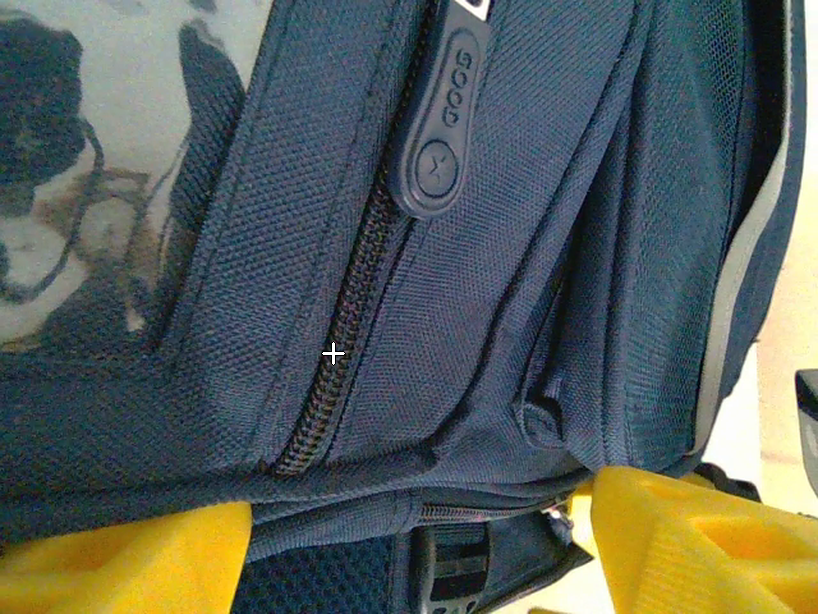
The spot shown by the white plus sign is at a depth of 9 cm.
